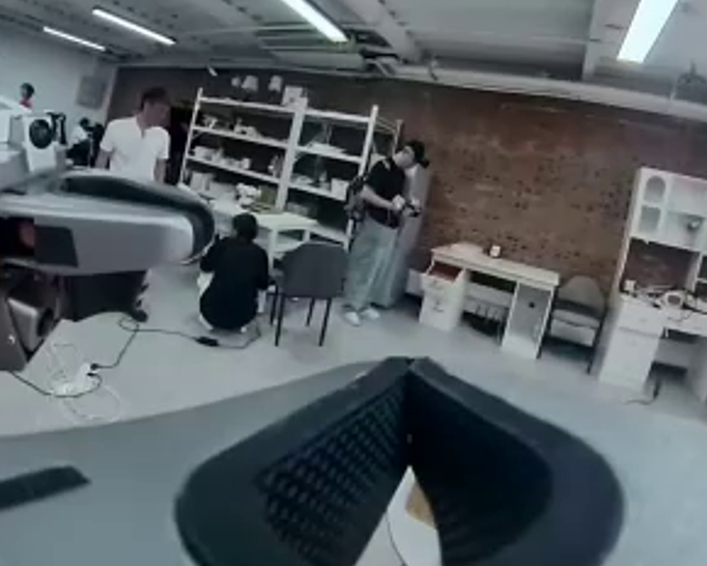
### the depth at the spot at <603, 157>? Answer in a sentence.
The distance from the camera to the spot at <603, 157> is 2.96 m.

### The spot at <474, 296> and the spot at <630, 159>: distance? Answer in a sentence.
The straight-line distance between the spot at <474, 296> and the spot at <630, 159> is 2.12 m.

### the spot at <596, 335> further from lens than the spot at <257, 259>
Yes.

### Ranking the spot at <474, 296> and the spot at <669, 408> by distance from the camera, which comes out farther? Answer in a sentence.
Seen from the camera, of the spot at <474, 296> and the spot at <669, 408> the further one is the spot at <474, 296>.

### How far does the camera sit from the spot at <630, 159>? Answer in a sentence.
The spot at <630, 159> appears at a camera distance of 2.83 m.

